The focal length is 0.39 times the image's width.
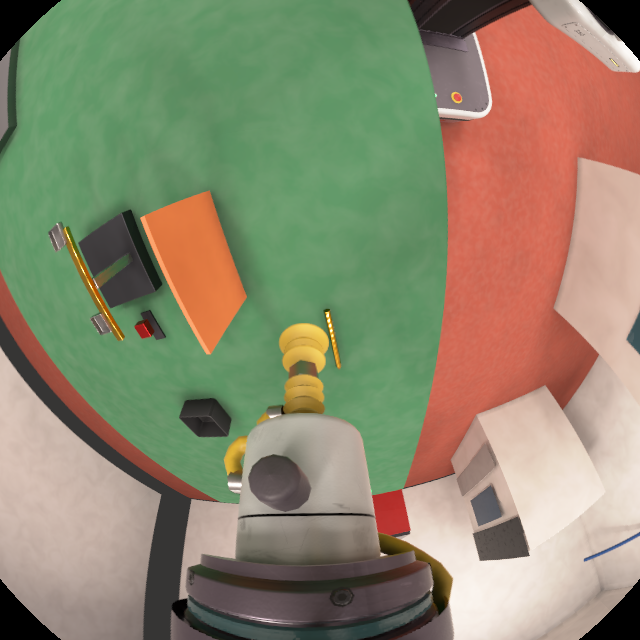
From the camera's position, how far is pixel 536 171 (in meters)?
0.86

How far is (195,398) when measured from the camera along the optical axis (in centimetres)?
49.1

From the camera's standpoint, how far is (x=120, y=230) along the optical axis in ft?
0.82

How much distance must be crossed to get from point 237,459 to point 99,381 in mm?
690

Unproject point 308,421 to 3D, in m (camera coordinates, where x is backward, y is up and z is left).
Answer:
(-0.065, -0.028, 0.003)

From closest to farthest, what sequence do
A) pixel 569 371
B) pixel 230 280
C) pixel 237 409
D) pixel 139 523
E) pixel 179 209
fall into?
pixel 179 209 → pixel 230 280 → pixel 237 409 → pixel 569 371 → pixel 139 523

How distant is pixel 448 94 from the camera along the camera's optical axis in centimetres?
54.3

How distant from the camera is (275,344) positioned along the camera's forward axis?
41.0 centimetres

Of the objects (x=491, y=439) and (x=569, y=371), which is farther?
(x=569, y=371)

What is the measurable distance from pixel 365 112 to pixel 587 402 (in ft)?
16.96

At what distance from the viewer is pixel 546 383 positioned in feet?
6.97

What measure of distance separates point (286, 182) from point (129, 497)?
6.25 metres

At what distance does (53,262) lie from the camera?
27.4 centimetres

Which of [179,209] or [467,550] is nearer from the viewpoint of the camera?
[179,209]

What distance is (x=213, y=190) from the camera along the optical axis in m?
0.26

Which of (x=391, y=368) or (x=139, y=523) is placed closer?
(x=391, y=368)

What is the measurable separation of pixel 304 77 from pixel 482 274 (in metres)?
1.46

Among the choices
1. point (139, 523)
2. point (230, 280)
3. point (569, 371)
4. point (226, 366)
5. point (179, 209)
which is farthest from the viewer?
point (139, 523)

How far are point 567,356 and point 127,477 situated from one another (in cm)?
772.7

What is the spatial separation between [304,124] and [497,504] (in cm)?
308.4

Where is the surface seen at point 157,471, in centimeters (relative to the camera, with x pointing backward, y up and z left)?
(-297.2, -253.0, 271.4)

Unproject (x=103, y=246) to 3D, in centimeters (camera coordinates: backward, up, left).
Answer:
(-25.9, 11.0, 32.3)

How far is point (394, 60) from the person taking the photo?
17.2 cm
